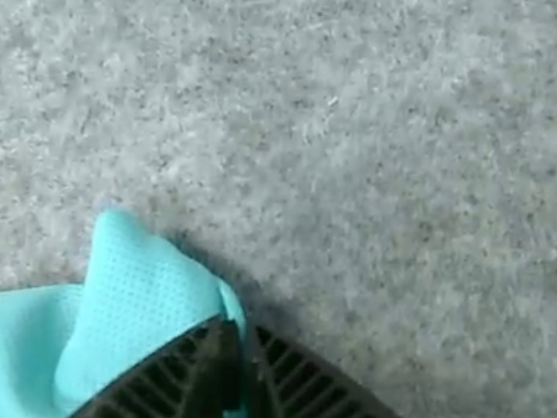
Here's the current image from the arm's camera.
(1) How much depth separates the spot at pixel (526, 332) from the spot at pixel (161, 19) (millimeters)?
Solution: 38
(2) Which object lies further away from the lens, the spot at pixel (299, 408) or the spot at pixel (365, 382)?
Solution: spot at pixel (365, 382)
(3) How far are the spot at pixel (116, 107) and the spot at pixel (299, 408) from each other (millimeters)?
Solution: 88
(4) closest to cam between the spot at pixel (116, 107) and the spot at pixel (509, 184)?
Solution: spot at pixel (509, 184)
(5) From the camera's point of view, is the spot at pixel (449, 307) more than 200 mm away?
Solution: No.
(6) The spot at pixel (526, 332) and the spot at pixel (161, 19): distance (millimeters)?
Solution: 107
